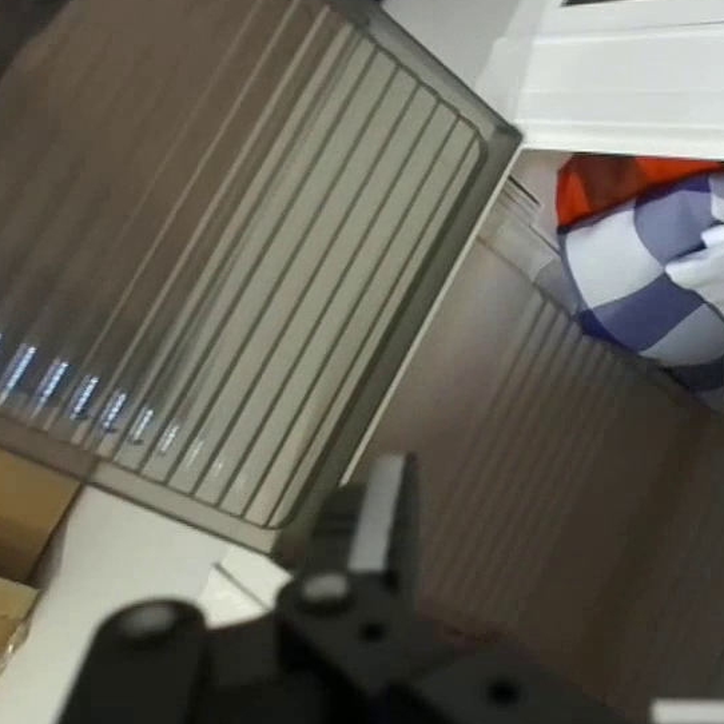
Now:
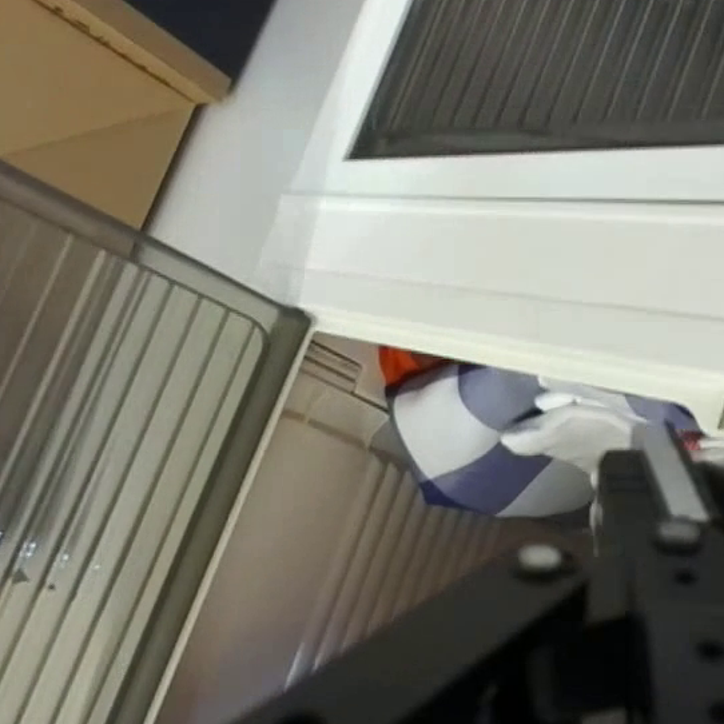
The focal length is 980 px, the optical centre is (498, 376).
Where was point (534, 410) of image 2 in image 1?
[700, 245]
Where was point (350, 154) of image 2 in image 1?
[566, 1]
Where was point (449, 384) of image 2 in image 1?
[624, 216]
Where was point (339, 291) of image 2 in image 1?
[554, 108]
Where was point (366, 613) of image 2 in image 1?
[514, 432]
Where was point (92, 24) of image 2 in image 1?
out of view
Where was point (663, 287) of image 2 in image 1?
out of view
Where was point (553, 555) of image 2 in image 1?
on the gripper
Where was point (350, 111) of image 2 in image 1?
out of view
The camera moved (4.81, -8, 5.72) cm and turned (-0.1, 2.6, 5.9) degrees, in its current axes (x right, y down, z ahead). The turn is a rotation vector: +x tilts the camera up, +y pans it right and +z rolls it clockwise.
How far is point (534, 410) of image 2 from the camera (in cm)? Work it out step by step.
In image 1: (700, 245)
Lens distortion: small
Corrected for the turn = (700, 245) rotated by (0.1, -2.6, -5.9) degrees = (640, 227)
Disparity in y = 227 - 410 = -183 px
Pixels from centre = 227 - 376 = -149 px
Depth = (focal length * move down - pixels from centre * move ahead) / disparity = (980 * (-8) - (-149) * 5.72) / (-183) = (-7840 - (-852.28)) / (-183) = -6987.72 / (-183) = 38.2 cm
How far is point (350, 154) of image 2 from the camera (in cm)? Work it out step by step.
In image 1: (566, 1)
Lens distortion: small
Corrected for the turn = (566, 1) rotated by (0.1, -2.6, -5.9) degrees = (483, -3)
Disparity in y = -3 - 154 = -157 px
Pixels from centre = -3 - 376 = -379 px
Depth = (focal length * move down - pixels from centre * move ahead) / disparity = (980 * (-8) - (-379) * 5.72) / (-157) = (-7840 - (-2167.88)) / (-157) = -5672.12 / (-157) = 36.1 cm
